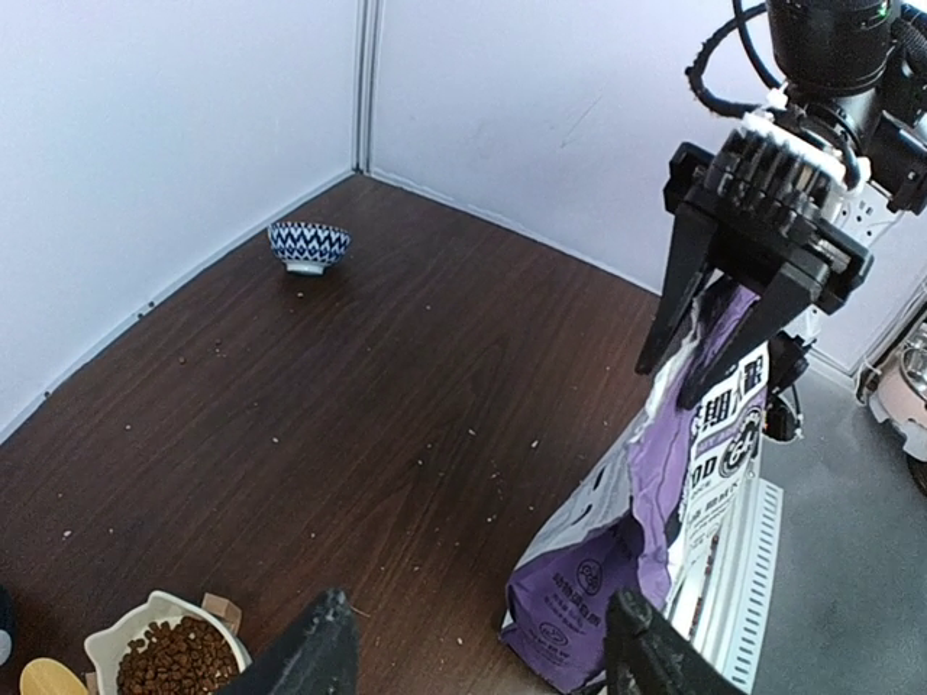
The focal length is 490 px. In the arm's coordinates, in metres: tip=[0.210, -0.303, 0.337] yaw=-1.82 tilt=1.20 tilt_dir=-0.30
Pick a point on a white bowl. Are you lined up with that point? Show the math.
White bowl: pixel (107, 645)
Where the gripper would land, going straight down: below the picture
Error right in the picture ≈ -0.249 m
Error up in the picture ≈ -0.006 m (as if seen from straight overhead; perspective puts the point's pixel above the landing spot)
Picture right, in the arm's axes = (cos(yaw), sin(yaw)) = (cos(-1.82), sin(-1.82)) = (-0.247, -0.969)
Picture up, in the arm's axes = (-sin(yaw), cos(yaw)) = (0.969, -0.247)
Move = error right × picture right + error up × picture up = -0.249 × (-0.247, -0.969) + (-0.006) × (0.969, -0.247) = (0.056, 0.243) m
Goal = tip + move = (0.210, -0.303) + (0.056, 0.243) = (0.266, -0.060) m
Distance to move = √(0.056² + 0.243²) = 0.249 m
Lined up (within 0.02 m)? 0.249 ≥ 0.02, so no
